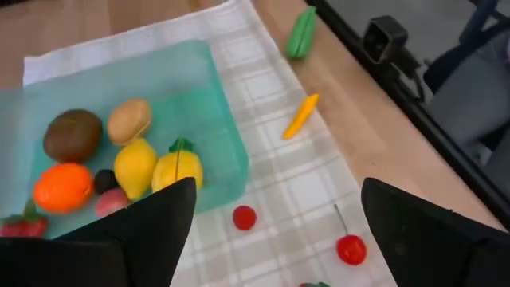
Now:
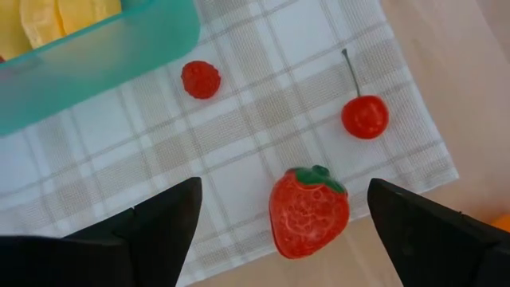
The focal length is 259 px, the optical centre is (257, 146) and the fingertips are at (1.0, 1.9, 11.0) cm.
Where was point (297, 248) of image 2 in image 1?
out of view
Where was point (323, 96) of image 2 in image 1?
[323, 234]
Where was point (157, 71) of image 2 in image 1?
[215, 210]
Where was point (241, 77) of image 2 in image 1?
[269, 217]
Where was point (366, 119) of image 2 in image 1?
[353, 251]
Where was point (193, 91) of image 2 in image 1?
[238, 225]
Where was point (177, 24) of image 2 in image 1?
[238, 186]
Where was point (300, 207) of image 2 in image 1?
out of view
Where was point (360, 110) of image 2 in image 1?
[348, 244]
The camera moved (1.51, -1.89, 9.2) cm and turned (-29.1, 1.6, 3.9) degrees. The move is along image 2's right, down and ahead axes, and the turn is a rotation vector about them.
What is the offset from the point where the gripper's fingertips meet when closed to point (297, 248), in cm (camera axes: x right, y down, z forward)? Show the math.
Same point in image 1: out of view, so can't triangulate
Estimated depth: about 12.7 cm
Right of the camera = (x - centre x) * depth / focal length = (297 - 257) * 12.7 / 259 = 2.0 cm
Down from the camera = (y - centre y) * depth / focal length = (248 - 146) * 12.7 / 259 = 5.0 cm
Offset = (right, down, depth) - fingertips = (2.0, 5.0, 12.7) - (1.0, 1.9, 11.0) = (1.0, 3.1, 1.7) cm
Would closing now pinch that exact spot? no
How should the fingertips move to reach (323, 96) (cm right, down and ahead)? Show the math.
Same point in image 1: (323, 234)
Lens distortion: small
Without the rotation = (323, 234) rotated by (29.1, -1.6, -3.9) degrees = (314, 94)
Parallax in x = 314 - 323 = -9 px, too small to triangulate
Estimated depth: about 15.9 cm
Right of the camera = (x - centre x) * depth / focal length = (323 - 257) * 15.9 / 259 = 4.1 cm
Down from the camera = (y - centre y) * depth / focal length = (96 - 146) * 15.9 / 259 = -3.1 cm
Offset = (right, down, depth) - fingertips = (4.1, -3.1, 15.9) - (1.0, 1.9, 11.0) = (3.1, -5.0, 4.9) cm
Would closing now pinch that exact spot? no
